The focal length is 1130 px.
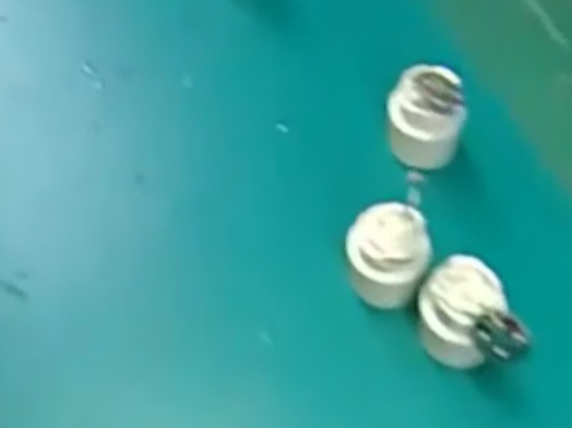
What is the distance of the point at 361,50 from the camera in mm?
397

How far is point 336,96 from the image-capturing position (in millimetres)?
407

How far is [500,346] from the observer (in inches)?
11.25

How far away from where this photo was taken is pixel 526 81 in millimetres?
361

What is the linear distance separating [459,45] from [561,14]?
0.114 ft

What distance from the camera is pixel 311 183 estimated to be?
428 millimetres

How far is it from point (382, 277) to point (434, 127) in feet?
0.17

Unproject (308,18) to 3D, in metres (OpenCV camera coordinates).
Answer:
(0.008, -0.070, 0.398)

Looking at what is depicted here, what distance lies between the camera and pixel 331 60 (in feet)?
1.31

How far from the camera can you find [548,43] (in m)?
0.37

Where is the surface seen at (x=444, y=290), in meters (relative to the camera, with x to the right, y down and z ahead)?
(0.041, 0.020, 0.295)

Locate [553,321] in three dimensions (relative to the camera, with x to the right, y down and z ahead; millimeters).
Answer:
(76, 30, 323)

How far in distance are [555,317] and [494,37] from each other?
4.04 inches

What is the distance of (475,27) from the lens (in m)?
0.38

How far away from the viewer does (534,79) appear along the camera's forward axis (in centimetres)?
36.0

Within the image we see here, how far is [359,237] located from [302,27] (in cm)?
12.1

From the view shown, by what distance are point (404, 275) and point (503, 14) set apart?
119 mm
